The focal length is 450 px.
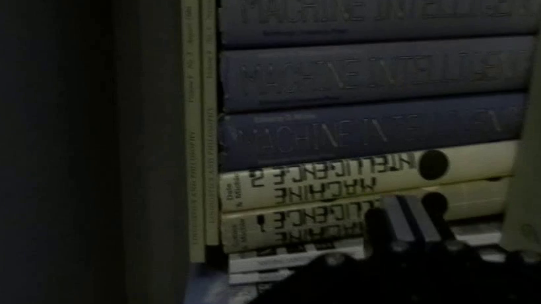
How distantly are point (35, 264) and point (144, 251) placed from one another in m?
0.22

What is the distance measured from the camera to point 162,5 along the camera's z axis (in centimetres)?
43.4

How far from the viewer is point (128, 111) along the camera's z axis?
451mm

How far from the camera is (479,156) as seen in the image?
31.5 centimetres

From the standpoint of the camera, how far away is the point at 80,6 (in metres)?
0.35

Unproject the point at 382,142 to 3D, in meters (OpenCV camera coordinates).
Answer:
(0.079, -0.007, 0.309)

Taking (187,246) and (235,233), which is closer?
(235,233)

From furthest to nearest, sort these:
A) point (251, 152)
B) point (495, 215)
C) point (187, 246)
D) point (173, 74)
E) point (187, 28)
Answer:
1. point (187, 246)
2. point (173, 74)
3. point (495, 215)
4. point (251, 152)
5. point (187, 28)

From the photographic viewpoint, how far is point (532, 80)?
297 millimetres

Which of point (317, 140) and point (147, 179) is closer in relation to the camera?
point (317, 140)

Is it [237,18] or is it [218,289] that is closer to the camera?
[237,18]

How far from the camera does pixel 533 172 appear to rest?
287mm

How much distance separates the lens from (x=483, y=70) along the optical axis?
0.988ft

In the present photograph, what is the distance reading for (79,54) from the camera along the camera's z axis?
1.126 feet

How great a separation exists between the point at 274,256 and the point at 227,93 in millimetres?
117

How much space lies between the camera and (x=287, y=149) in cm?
30.6

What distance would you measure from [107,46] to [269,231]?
0.741ft

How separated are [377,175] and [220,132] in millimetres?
113

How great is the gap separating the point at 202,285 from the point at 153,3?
261 millimetres

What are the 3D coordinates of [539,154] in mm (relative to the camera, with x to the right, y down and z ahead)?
(175, 2, 278)

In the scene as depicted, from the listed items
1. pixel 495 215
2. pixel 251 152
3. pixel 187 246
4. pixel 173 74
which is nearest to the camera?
pixel 251 152

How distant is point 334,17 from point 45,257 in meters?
0.23

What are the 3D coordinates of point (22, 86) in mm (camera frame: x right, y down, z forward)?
(-129, -34, 253)
